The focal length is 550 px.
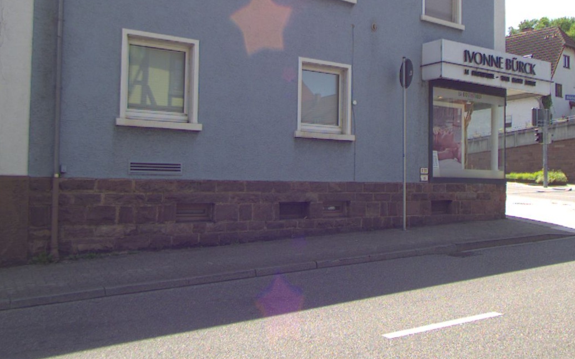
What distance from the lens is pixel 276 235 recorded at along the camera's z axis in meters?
10.0

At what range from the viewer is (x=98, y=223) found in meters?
8.36

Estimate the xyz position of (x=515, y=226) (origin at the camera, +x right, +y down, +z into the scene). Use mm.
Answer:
(4850, 956, 11634)

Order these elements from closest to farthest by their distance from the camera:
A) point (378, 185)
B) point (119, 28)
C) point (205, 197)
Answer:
point (119, 28) → point (205, 197) → point (378, 185)

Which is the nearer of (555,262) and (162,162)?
(555,262)

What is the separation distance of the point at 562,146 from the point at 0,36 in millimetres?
41610

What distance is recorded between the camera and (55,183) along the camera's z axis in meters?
7.99

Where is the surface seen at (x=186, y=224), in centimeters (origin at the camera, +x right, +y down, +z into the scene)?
(-167, 71, 912)

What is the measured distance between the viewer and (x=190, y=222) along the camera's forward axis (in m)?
9.17

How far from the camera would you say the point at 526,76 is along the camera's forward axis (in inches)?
523

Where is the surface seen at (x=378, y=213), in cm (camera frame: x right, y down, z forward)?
(188, 67, 1140)

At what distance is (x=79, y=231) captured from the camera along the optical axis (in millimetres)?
8213

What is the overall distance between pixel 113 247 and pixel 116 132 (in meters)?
1.70

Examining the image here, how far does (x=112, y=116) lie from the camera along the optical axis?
8424mm

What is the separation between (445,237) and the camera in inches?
392

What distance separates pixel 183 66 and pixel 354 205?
4333 millimetres

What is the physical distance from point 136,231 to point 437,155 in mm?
7689

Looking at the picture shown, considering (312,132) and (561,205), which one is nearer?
(312,132)

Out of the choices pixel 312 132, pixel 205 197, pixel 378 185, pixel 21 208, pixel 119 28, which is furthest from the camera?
pixel 378 185

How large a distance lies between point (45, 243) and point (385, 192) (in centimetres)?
664

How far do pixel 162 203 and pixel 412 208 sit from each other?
569 cm

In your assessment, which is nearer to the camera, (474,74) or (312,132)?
(312,132)

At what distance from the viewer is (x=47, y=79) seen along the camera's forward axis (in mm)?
7949
